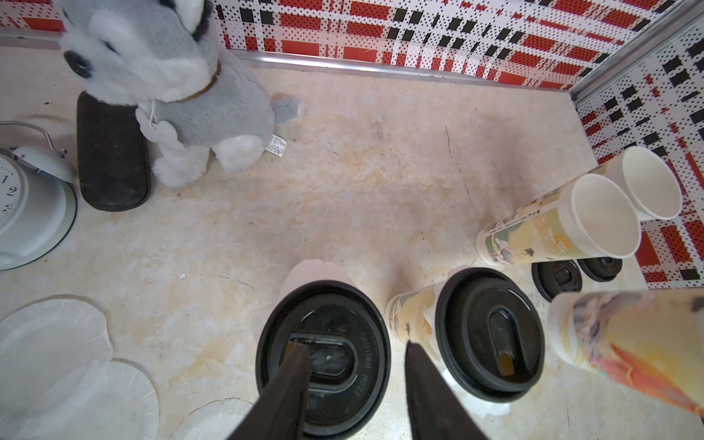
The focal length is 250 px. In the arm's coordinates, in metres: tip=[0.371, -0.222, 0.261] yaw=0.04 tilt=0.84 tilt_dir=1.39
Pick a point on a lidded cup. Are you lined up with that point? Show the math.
Lidded cup: at (343, 305)
Going straight down, the gripper lands at: (331, 340)
Offset right in the image ≈ 0.007 m
Offset up in the image ≈ 0.020 m
Image right, in the arm's axes = (cos(yaw), sin(yaw)) = (cos(0.04), sin(0.04)) = (0.999, 0.040)
Image up, in the arm's axes = (-sin(yaw), cos(yaw)) = (-0.040, 0.999)
Move = offset right * image right + offset up * image up = 0.007 * (0.999, 0.040) + 0.020 * (-0.040, 0.999) = (0.006, 0.020) m
Target = tip + move = (0.371, -0.222) + (0.006, 0.020) = (0.377, -0.202) m
Distance to move = sqrt(0.006^2 + 0.020^2) = 0.021 m
Lined up (within 0.02 m)? 0.021 >= 0.02, so no
